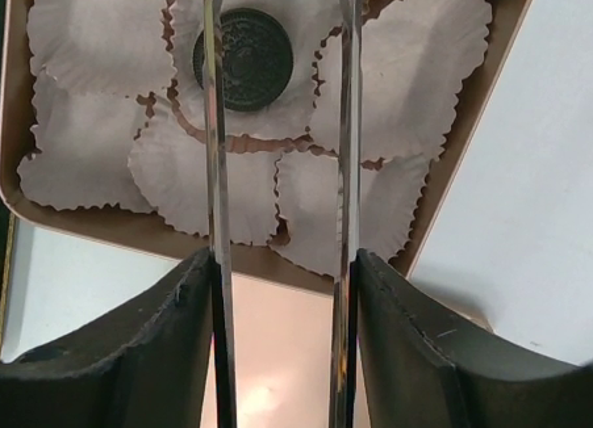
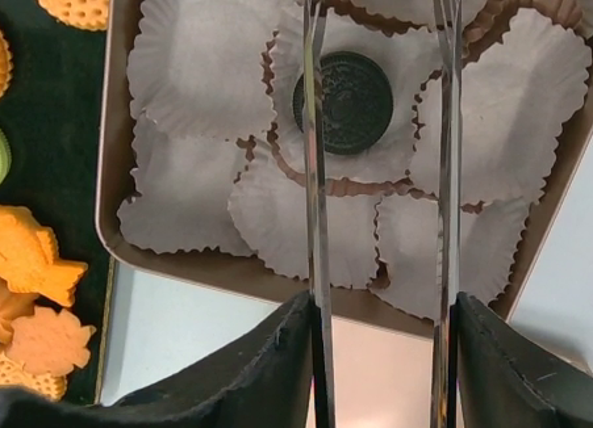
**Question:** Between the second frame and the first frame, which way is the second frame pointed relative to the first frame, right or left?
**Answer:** left

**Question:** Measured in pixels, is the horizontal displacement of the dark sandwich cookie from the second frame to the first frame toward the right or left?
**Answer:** left

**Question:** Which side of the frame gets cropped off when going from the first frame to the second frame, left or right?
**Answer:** right

